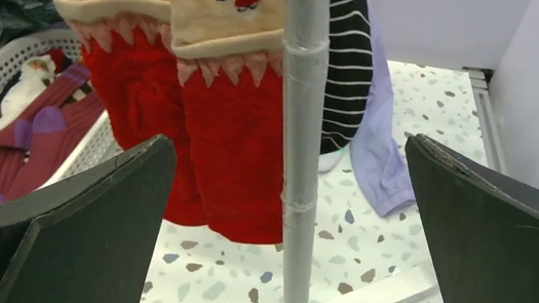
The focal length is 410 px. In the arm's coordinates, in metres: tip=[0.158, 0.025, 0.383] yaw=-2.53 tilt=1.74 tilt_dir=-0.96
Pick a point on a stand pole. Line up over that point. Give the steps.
Stand pole: at (302, 99)
Where the gripper would land: below the picture
Error right in the picture ~ 0.007 m
Error up in the picture ~ 0.051 m
Picture right, in the arm's axes = (cos(yaw), sin(yaw)) = (cos(-2.53), sin(-2.53)) = (-0.819, -0.574)
Picture up, in the arm's axes = (-sin(yaw), cos(yaw)) = (0.574, -0.819)
Move = error right * picture right + error up * picture up = 0.007 * (-0.819, -0.574) + 0.051 * (0.574, -0.819) = (0.024, -0.046) m
New position = tip + move = (0.158, 0.025) + (0.024, -0.046) = (0.182, -0.021) m
Length of the move = sqrt(0.024**2 + (-0.046)**2) = 0.052 m
Lined up already (within 0.02 m)? 0.052 >= 0.02, so no
